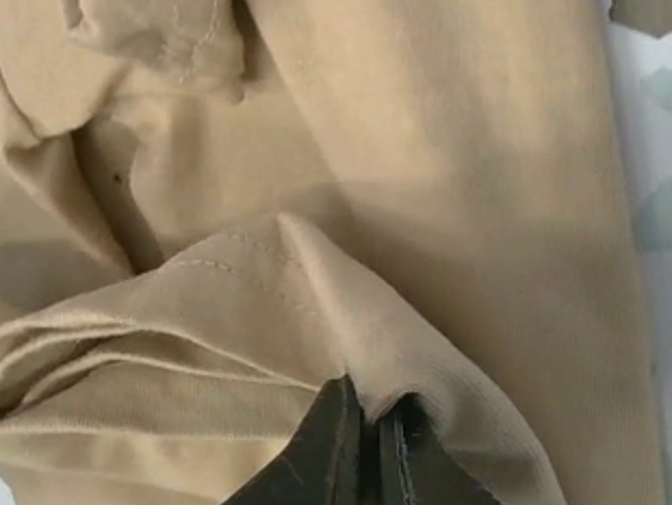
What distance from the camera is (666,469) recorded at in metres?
0.160

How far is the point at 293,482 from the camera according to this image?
0.096 meters

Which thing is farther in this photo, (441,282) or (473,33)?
(441,282)

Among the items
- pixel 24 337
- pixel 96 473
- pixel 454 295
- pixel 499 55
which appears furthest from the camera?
pixel 96 473

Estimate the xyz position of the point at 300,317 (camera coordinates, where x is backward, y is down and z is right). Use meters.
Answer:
(-0.165, 0.013, -0.007)

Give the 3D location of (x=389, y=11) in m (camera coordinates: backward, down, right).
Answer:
(-0.145, -0.040, 0.009)

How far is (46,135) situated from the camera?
20.5 centimetres

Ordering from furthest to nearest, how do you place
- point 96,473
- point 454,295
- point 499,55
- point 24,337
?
point 96,473, point 24,337, point 454,295, point 499,55

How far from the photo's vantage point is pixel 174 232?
0.206 metres

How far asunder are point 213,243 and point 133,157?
4.6cm

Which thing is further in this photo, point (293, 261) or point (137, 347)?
point (137, 347)

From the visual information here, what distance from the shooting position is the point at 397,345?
0.466ft

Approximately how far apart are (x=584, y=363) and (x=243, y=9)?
0.303 feet

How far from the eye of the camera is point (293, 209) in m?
0.184

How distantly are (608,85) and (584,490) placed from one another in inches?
3.16

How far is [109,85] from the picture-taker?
0.185 m

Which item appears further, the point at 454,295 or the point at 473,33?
the point at 454,295

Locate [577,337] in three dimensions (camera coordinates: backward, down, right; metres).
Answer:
(-0.153, 0.015, 0.044)

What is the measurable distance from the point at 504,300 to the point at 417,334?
0.073 feet

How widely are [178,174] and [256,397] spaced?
0.055 m

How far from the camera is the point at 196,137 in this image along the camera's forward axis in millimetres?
192

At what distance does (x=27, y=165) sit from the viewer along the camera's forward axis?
0.214 metres

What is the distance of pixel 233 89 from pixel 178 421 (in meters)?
0.071
